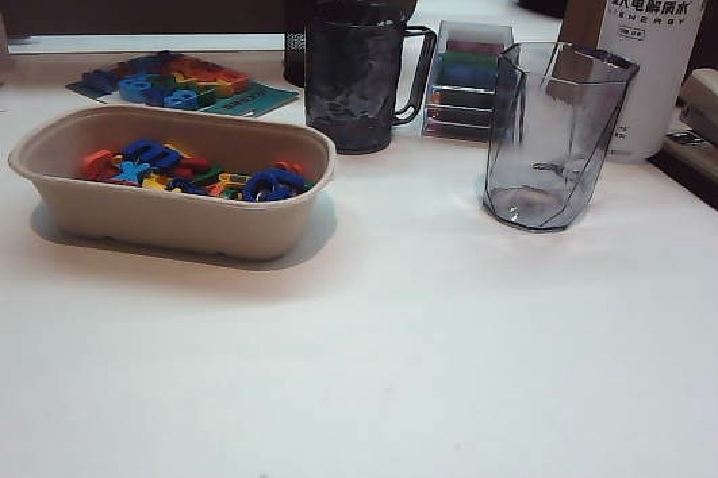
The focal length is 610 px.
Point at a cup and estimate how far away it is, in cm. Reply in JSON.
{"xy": [560, 91], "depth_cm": 34.8}
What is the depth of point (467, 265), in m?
0.37
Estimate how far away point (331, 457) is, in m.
0.26
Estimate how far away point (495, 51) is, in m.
0.57
